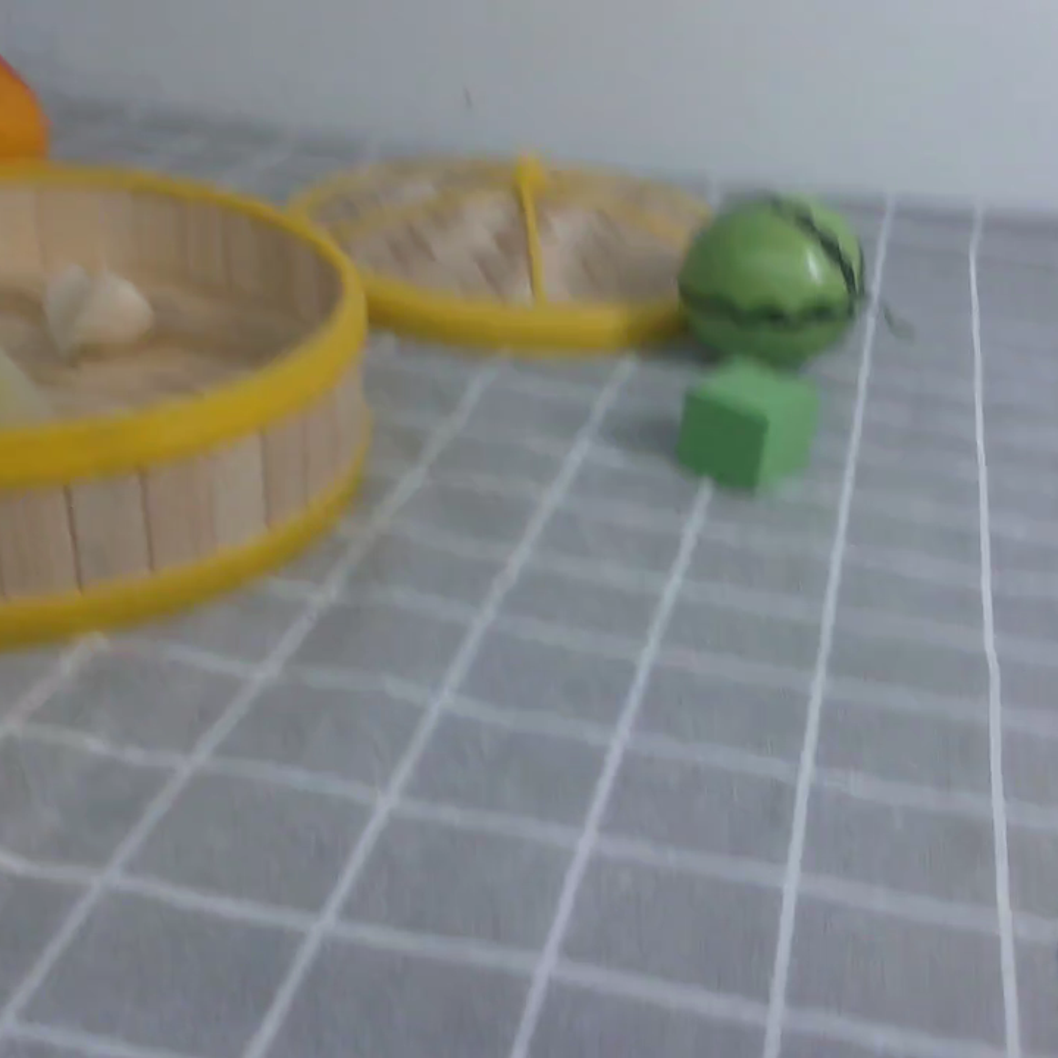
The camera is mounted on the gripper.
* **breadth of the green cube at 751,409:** 1.9 inches
